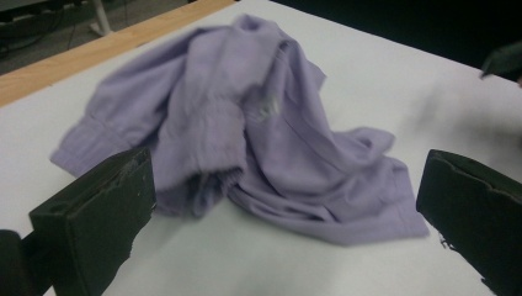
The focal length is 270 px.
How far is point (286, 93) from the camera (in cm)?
20.8
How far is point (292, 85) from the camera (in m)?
0.207
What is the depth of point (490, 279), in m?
0.064
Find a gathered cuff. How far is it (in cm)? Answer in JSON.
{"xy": [212, 132], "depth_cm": 14.0}
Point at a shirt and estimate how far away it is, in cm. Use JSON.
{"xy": [259, 130], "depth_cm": 20.7}
